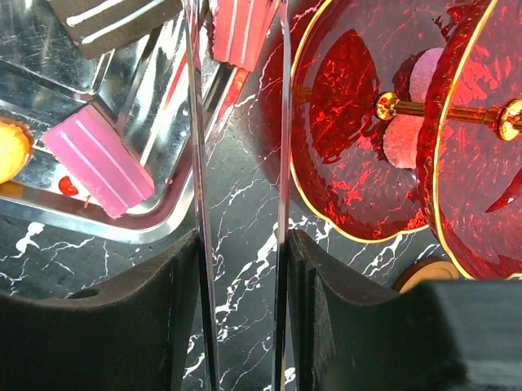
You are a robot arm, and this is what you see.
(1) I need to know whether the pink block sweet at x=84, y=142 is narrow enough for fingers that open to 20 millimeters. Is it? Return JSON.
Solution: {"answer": false}
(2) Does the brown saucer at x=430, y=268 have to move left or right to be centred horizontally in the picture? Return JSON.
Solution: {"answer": "left"}
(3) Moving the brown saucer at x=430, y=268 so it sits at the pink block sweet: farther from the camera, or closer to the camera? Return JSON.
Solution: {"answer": "closer"}
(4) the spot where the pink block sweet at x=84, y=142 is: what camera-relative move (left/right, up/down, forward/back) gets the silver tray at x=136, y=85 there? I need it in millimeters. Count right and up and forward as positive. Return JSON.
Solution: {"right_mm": -22, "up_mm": -43, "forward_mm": -25}
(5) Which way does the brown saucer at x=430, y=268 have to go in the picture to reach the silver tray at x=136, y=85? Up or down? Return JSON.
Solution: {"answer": "up"}
